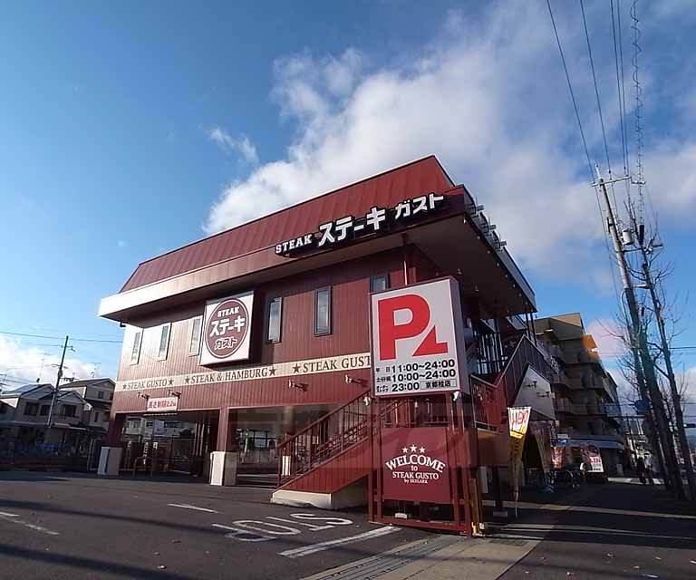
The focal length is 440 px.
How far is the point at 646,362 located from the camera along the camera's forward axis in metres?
13.9

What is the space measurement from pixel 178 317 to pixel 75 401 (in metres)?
38.9

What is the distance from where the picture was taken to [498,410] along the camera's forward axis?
36.4ft

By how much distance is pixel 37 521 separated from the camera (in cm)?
676

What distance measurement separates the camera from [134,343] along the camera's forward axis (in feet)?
66.9

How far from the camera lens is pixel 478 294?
56.6 ft

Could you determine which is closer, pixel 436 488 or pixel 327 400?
pixel 436 488

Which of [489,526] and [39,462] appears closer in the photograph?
[489,526]

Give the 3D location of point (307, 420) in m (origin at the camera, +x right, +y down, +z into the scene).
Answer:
(-1.62, 5.23, 17.78)

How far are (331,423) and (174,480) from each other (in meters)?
6.90

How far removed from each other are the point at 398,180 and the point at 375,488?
873 centimetres

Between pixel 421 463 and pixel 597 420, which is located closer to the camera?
pixel 421 463

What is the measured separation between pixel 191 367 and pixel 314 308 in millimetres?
6263

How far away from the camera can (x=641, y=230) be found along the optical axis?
14.7 m

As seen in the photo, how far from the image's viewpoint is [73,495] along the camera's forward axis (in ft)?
33.0

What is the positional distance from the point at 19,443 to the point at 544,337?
54.4 metres

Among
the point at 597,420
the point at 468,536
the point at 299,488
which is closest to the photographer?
the point at 468,536

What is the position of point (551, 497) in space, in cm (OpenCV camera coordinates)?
(753, 769, 1634)

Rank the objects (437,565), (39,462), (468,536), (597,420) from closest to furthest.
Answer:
(437,565) → (468,536) → (39,462) → (597,420)

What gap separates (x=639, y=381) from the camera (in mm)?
17625

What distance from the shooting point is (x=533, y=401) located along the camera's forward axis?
14.8m

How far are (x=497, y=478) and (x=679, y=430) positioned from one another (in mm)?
7146

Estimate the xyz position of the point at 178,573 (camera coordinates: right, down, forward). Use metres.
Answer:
(-1.83, 3.07, 4.78)
